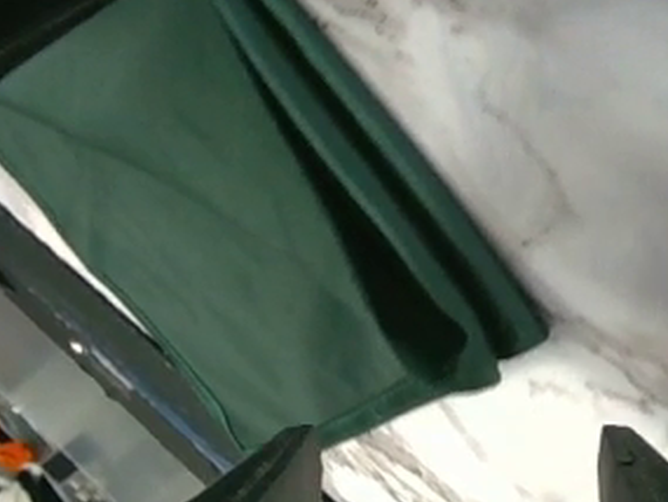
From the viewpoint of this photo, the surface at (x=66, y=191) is 356 mm away.
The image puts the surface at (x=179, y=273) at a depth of 318 mm.
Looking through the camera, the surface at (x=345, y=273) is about 212 mm away.
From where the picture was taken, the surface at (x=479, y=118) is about 153 mm away.
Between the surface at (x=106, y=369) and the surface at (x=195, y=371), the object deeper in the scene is the surface at (x=106, y=369).
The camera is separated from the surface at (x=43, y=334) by 597 mm.
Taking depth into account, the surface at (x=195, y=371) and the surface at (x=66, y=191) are 85 mm apart.
